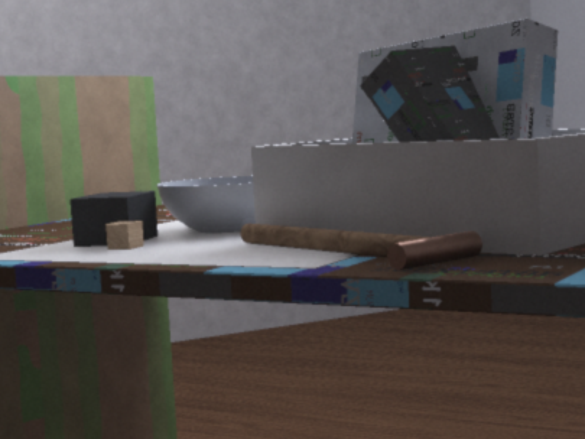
Q: Would the hammer @ (369, 243) be farther from the viewpoint than the block @ (124, 236)?
A: no
Q: How far is point (384, 145) from where the picture was taken?
A: 1.24m
Q: In this image, is the bowl @ (211, 202) over 0.86m away from the camera?
A: yes
